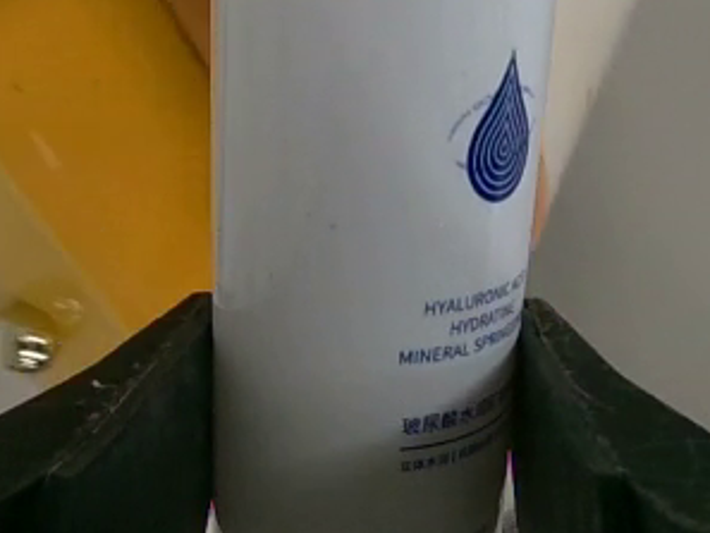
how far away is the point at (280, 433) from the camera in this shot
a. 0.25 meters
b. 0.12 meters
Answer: b.
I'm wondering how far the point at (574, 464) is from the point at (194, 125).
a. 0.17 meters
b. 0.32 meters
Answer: b.
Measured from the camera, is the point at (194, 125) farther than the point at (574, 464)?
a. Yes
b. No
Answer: a.
